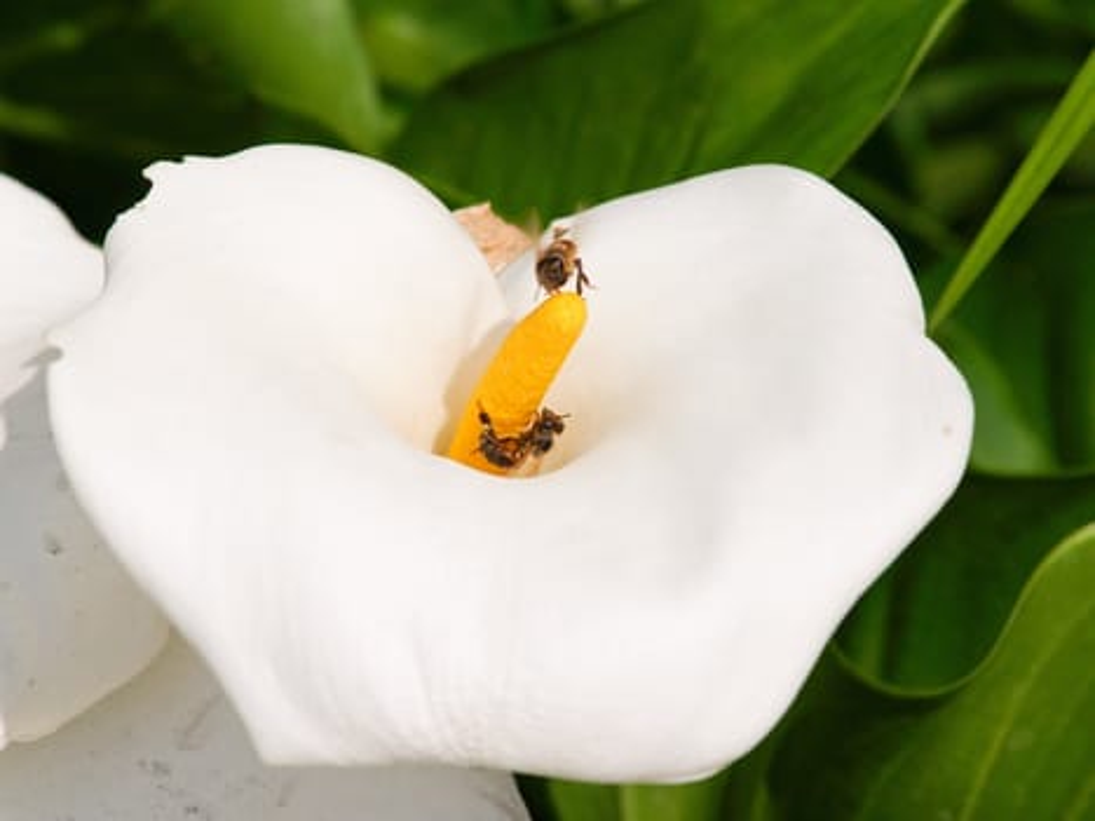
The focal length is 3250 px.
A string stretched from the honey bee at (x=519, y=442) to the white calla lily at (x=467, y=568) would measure 59 mm.
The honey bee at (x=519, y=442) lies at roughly 459 mm from the camera.
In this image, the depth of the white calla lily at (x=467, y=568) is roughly 402 mm.
